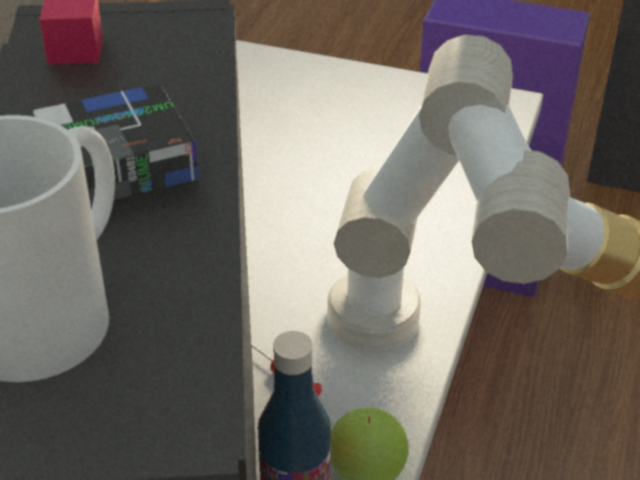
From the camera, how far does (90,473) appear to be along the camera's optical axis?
0.478m

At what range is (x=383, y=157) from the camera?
1.389 m

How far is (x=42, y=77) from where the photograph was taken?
741 mm

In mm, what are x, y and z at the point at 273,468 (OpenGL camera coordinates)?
(-38, -184, -857)

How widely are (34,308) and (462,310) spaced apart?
0.734 metres

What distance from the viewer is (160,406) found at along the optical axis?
0.510 metres

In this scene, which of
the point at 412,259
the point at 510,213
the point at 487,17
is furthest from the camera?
the point at 487,17

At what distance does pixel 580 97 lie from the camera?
277.3cm

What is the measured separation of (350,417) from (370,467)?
1.96 inches

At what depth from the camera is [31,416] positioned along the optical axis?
0.505m

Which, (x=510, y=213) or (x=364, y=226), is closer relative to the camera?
(x=510, y=213)

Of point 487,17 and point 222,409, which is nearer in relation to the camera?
point 222,409

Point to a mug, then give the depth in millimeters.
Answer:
[50, 247], 480 millimeters

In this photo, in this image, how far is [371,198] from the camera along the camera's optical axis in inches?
40.40

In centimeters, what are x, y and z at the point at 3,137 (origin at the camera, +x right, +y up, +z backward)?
(-15.4, 5.0, -51.9)

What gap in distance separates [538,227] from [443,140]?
0.477 feet

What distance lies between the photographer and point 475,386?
1.992 metres

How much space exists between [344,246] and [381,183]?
0.245ft

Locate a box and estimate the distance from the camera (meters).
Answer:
[133, 138], 0.632 meters
